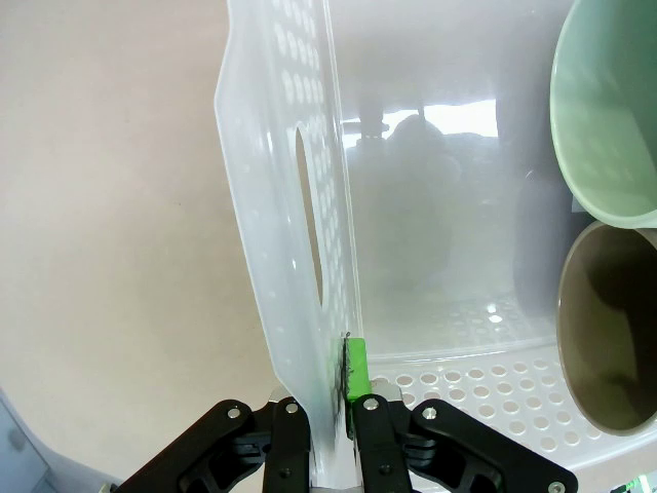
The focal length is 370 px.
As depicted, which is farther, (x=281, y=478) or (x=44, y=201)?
(x=44, y=201)

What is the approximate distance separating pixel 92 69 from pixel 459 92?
0.186m

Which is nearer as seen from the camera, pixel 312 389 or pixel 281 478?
pixel 281 478

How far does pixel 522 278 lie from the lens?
17.9 centimetres

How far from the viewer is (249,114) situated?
0.072 metres

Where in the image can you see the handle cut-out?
[311,226]

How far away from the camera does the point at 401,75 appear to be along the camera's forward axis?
145mm

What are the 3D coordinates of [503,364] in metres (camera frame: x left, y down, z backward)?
(-0.098, 0.062, -0.185)

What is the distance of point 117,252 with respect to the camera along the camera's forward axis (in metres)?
0.197

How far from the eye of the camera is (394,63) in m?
0.143

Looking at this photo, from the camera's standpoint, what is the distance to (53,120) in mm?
170

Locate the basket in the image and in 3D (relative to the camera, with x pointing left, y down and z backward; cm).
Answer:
[277, 204], at (1.1, -1.0, -7.8)

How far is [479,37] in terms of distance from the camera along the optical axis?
13.3cm

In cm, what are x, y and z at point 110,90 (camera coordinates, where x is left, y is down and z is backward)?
(11.4, -8.4, -15.9)

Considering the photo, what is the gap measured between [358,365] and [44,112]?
226mm

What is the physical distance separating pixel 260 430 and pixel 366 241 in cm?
10.7

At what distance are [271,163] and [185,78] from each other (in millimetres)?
114

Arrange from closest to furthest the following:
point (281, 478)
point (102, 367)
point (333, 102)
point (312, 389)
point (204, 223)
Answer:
point (281, 478) → point (312, 389) → point (333, 102) → point (204, 223) → point (102, 367)

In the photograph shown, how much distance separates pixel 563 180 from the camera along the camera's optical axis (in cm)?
15.7
